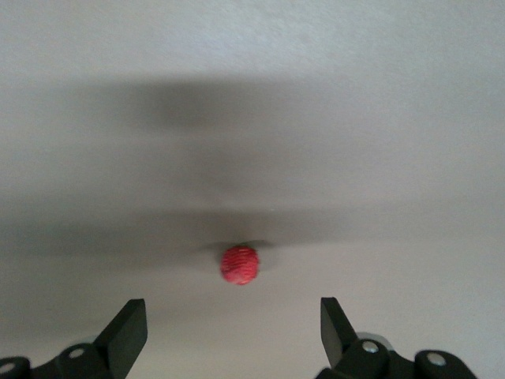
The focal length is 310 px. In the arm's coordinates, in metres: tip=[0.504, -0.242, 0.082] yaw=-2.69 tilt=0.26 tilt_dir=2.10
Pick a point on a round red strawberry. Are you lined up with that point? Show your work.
Round red strawberry: pixel (239, 264)
Spot straight below the gripper: (237, 226)
Error right in the picture ≈ 0.002 m
Error up in the picture ≈ -0.020 m
Picture right, in the arm's axes = (cos(yaw), sin(yaw)) = (cos(-2.69), sin(-2.69)) = (-0.900, -0.436)
Picture up, in the arm's axes = (-sin(yaw), cos(yaw)) = (0.436, -0.900)
Move = error right × picture right + error up × picture up = 0.002 × (-0.900, -0.436) + (-0.020) × (0.436, -0.900) = (-0.011, 0.017) m
New position = tip + move = (0.504, -0.242) + (-0.011, 0.017) = (0.493, -0.225) m
Distance to move = √((-0.011)² + 0.017²) = 0.02025 m
Lined up (within 0.02 m)? 0.02025 ≥ 0.02, so no
